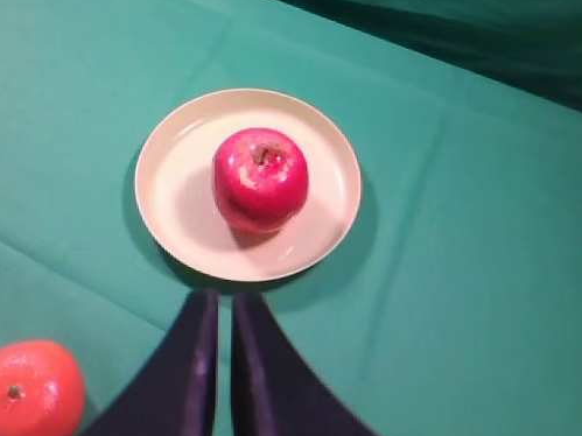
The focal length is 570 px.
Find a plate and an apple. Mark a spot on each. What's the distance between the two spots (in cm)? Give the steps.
Plate: at (179, 210), depth ≈ 47.6 cm
Apple: at (261, 177), depth ≈ 41.2 cm
Difference in the image plane ≈ 7.0 cm
Depth difference = 47.6 - 41.2 = 6.4 cm
Straight-line distance = √(difference in the image plane² + depth difference²) = √(7.0² + 6.4²) = 9.5 cm
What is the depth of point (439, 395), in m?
0.400
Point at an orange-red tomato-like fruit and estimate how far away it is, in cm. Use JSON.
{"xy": [23, 399], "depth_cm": 35.0}
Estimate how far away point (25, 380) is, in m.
0.356
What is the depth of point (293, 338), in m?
0.422
